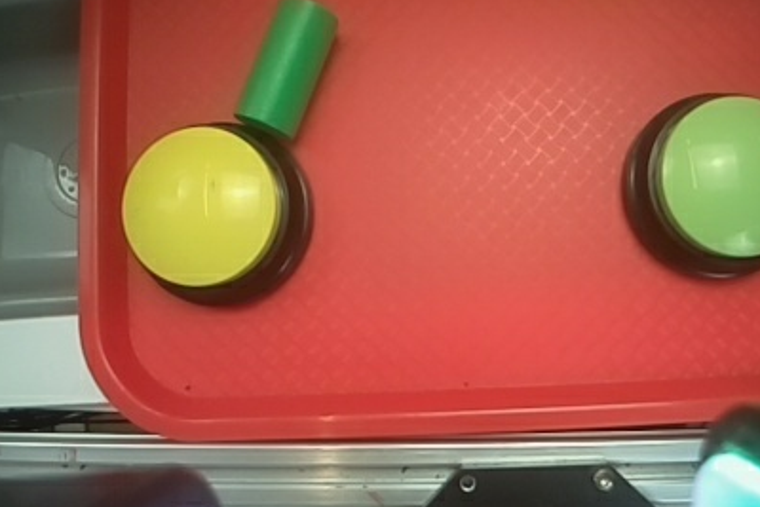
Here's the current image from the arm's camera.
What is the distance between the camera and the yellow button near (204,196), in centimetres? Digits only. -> 28.0
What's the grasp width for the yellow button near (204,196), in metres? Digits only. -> 0.073
